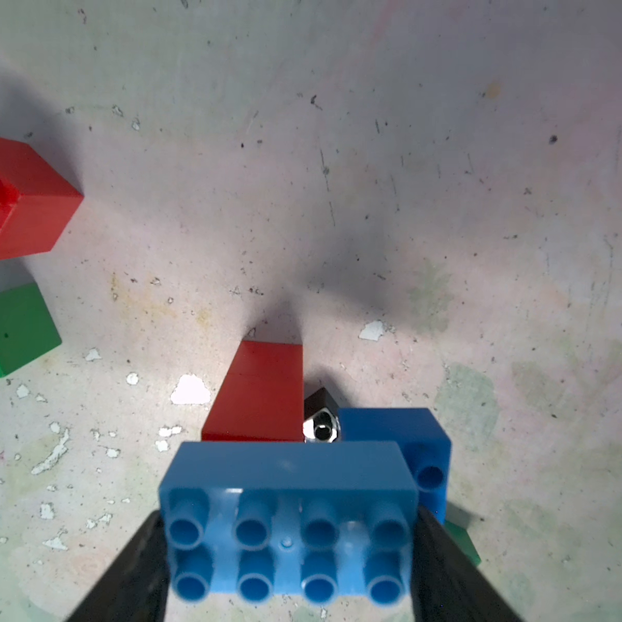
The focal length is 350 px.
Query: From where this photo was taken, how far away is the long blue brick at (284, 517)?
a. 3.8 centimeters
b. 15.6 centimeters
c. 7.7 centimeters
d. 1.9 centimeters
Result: c
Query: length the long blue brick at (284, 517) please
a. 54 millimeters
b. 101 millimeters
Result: a
